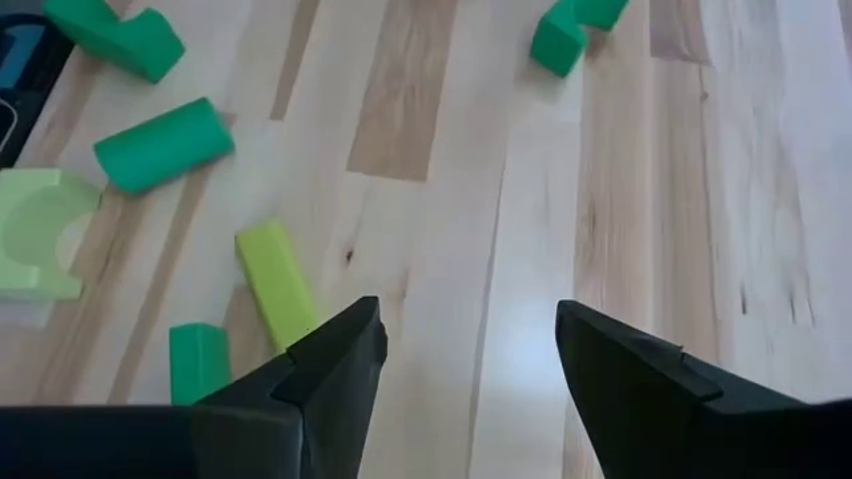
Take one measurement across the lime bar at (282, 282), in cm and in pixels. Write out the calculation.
Physical span ≈ 2.5 cm
Edge pixels: (254, 294), (302, 274)
Span in the image = √((302 - 254)² + (294 - 274)²) = 52 px
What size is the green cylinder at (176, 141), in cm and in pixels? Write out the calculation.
Physical span ≈ 6.2 cm
Edge pixels: (106, 173), (223, 121)
Span in the image = √((223 - 106)² + (173 - 121)²) = 128 px
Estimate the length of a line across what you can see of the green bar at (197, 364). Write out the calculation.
Physical span ≈ 2.5 cm
Edge pixels: (171, 365), (228, 363)
Span in the image = √((228 - 171)² + (365 - 363)²) = 57 px
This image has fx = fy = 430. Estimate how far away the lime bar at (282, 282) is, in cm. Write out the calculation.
Depth = focal length × physical span / span in the image = 430 × 2.5 / 52 = 20.7 cm
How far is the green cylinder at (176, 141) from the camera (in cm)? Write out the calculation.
Depth = focal length × physical span / span in the image = 430 × 6.2 / 128 = 20.8 cm
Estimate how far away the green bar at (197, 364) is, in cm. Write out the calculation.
Depth = focal length × physical span / span in the image = 430 × 2.5 / 57 = 18.9 cm
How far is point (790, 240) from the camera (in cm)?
24.3
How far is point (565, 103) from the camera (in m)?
0.267
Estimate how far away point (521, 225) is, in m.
0.241
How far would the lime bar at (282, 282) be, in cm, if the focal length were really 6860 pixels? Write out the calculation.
Depth = focal length × physical span / span in the image = 6860 × 2.5 / 52 = 329.8 cm
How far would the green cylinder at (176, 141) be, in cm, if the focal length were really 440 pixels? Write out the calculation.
Depth = focal length × physical span / span in the image = 440 × 6.2 / 128 = 21.3 cm
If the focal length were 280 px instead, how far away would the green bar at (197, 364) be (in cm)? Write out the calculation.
Depth = focal length × physical span / span in the image = 280 × 2.5 / 57 = 12.3 cm
